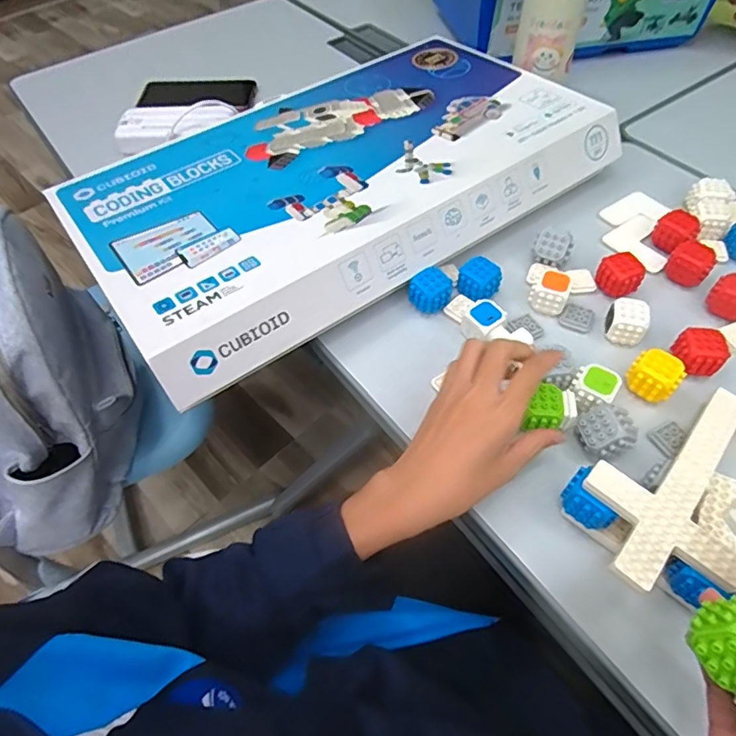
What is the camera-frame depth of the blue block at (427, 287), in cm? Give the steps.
Edge pixels: (432, 266), (432, 314)
Physical span across the line of sight ≈ 4.6 cm
Span in the image = 314 − 266 = 48 px
Focal length ≈ 520 px
Distance = focal length × physical span / span in the image = 520 × 4.6 / 48 = 49.8 cm
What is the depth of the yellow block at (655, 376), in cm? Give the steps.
Edge pixels: (670, 353), (638, 398)
Physical span across the line of sight ≈ 4.6 cm
Span in the image = √((670 − 638)² + (398 − 353)²) = 55 px
Distance = focal length × physical span / span in the image = 520 × 4.6 / 55 = 43.5 cm
